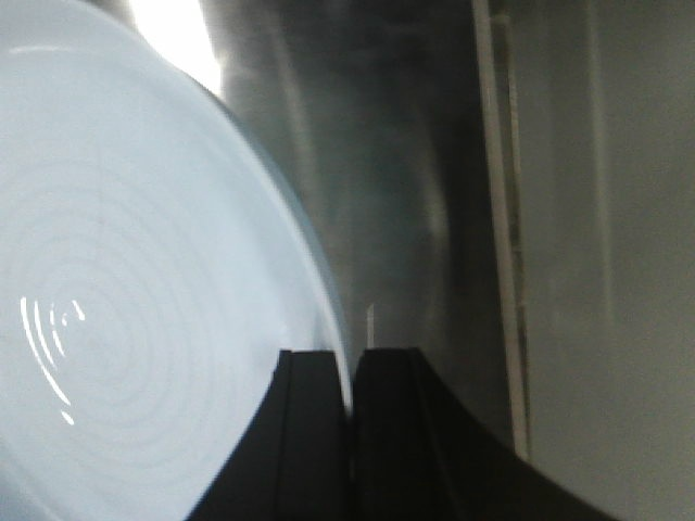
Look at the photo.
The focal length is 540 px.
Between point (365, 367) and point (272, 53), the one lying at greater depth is point (272, 53).
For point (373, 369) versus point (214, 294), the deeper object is point (214, 294).
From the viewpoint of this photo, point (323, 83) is 220 mm away.
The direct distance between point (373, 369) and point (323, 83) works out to 148 mm.
